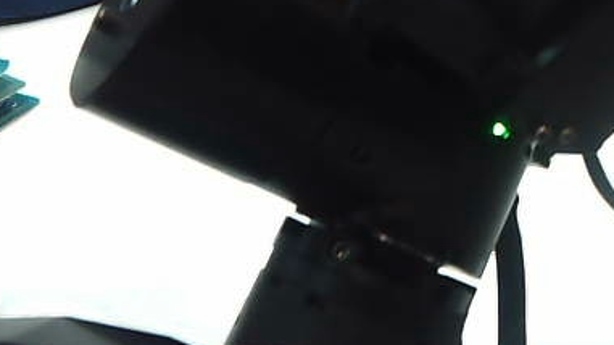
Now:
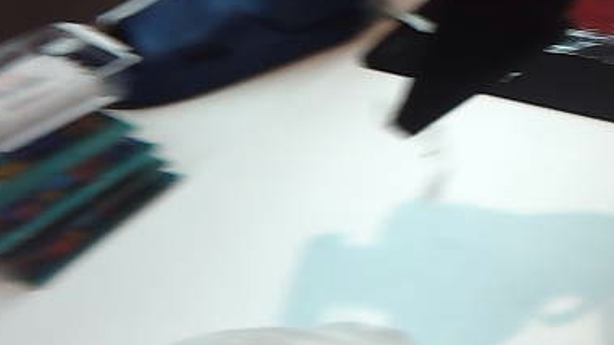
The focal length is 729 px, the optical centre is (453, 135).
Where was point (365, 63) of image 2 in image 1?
out of view
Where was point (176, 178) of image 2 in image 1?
[31, 100]
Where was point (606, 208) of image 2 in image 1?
hidden
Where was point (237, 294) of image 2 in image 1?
[104, 225]
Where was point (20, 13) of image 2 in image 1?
out of view
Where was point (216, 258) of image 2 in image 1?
[79, 187]
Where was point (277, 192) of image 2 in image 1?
hidden
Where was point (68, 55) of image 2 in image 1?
out of view
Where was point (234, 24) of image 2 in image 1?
out of view
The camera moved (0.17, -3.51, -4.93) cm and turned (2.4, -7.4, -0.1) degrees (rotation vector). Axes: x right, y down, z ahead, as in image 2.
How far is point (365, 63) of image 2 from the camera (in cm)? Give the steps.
Same point in image 1: out of view, so can't triangulate
Estimated depth ≈ 69.2 cm
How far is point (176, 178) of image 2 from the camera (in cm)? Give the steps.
Same point in image 1: (31, 100)
Lens distortion: small
Without the rotation = (31, 100) rotated by (-2.4, 7.4, 0.1) degrees = (149, 131)
Parallax in y = 131 − 178 = -47 px
Pixels from centre = 131 − 135 = -4 px
Depth = (focal length × move down − pixels from centre × move ahead) / parallax = (729 × (-3.51) − (-4) × (-4.93)) / (-47) = (-2558.79 − 19.72) / (-47) = -2578.51 / (-47) = 54.9 cm
